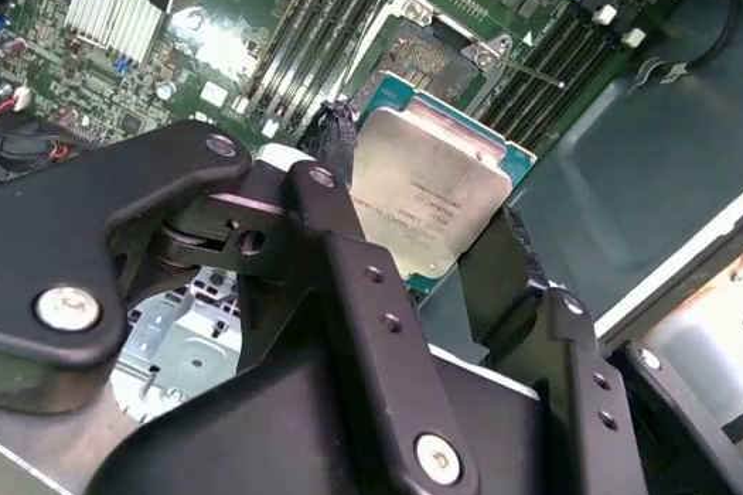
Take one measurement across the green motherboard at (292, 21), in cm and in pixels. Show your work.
True size: about 35.8 cm
Opposite edges: (9, 21), (660, 21)
Size in pixels = 660 - 9 = 651 px
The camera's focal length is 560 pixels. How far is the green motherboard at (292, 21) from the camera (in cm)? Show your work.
Depth = focal length * true size / size in pixels = 560 * 35.8 / 651 = 30.8 cm
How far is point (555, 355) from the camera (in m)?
0.102
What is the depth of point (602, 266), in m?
0.247
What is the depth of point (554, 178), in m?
0.322
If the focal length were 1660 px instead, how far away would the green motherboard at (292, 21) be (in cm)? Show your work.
Depth = focal length * true size / size in pixels = 1660 * 35.8 / 651 = 91.3 cm
